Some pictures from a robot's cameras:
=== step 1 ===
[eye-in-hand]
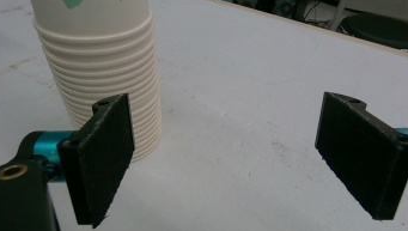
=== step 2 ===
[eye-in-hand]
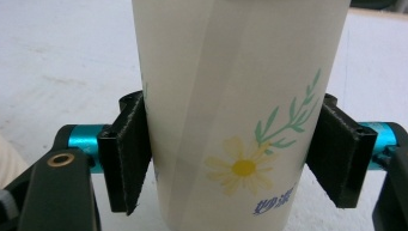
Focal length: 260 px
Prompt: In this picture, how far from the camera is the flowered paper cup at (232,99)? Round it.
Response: 6 centimeters

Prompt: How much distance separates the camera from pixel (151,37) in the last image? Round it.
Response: 7 centimeters

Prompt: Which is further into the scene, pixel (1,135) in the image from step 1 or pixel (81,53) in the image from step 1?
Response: pixel (1,135) in the image from step 1

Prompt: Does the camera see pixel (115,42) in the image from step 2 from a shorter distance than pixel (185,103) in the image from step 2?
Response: no

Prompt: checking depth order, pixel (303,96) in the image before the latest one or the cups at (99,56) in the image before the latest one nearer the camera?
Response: the cups at (99,56) in the image before the latest one

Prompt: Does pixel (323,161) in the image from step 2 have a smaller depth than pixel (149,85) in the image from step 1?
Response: yes

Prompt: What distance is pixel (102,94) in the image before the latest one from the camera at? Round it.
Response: 16 centimeters

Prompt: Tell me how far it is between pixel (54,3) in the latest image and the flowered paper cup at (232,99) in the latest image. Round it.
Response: 42 centimeters

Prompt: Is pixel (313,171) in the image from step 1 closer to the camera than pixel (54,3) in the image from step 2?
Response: yes

